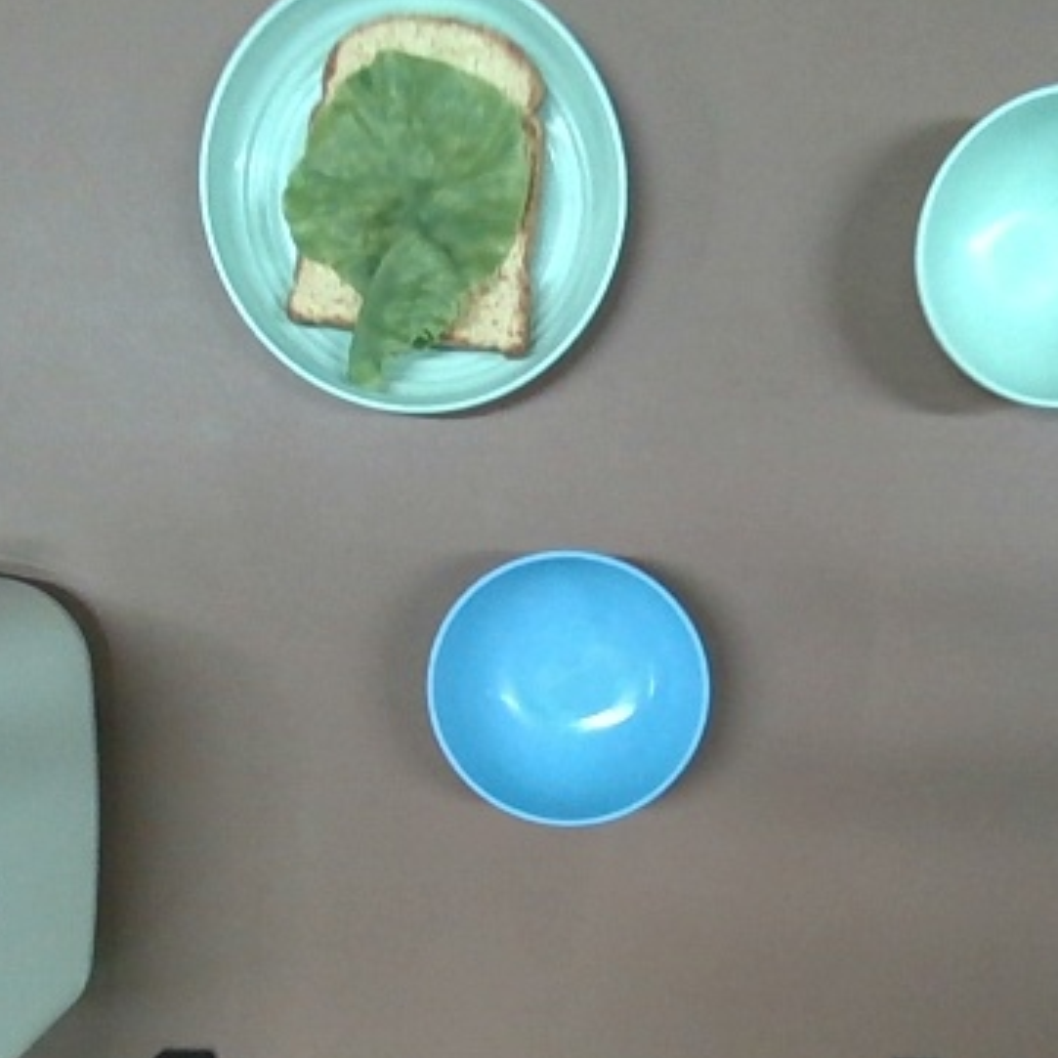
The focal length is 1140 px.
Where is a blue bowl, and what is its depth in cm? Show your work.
Pixel: (570, 672)
Opposite edges: (429, 688), (707, 688)
Size in pixels = 707 − 429 = 278 px
Real size ≈ 13.6 cm
Depth = focal length × real size ÷ size in pixels = 1140 × 13.6 ÷ 278 = 55.8 cm
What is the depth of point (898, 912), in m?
0.62
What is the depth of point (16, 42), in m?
0.54
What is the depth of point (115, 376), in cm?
56.9
